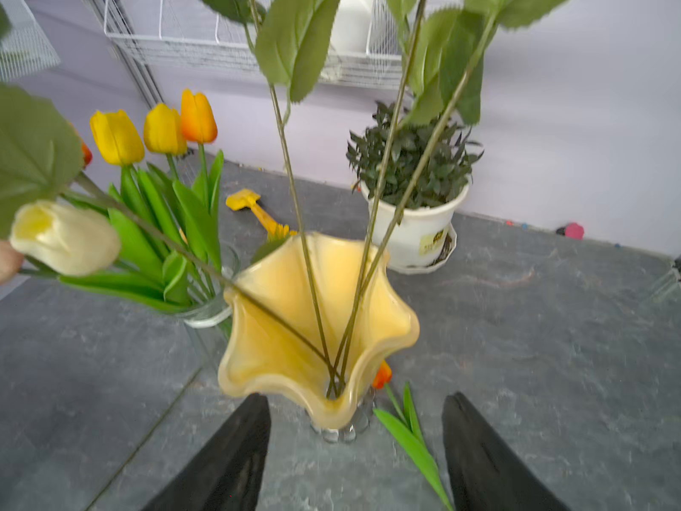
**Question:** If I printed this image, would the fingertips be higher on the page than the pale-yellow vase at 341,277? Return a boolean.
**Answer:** False.

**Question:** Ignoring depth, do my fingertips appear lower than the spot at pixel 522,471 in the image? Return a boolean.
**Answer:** False.

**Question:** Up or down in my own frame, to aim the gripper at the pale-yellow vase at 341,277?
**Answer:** Down.

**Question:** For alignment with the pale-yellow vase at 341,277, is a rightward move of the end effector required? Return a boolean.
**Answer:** False

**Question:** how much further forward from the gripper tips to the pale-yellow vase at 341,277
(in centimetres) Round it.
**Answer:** 16cm.

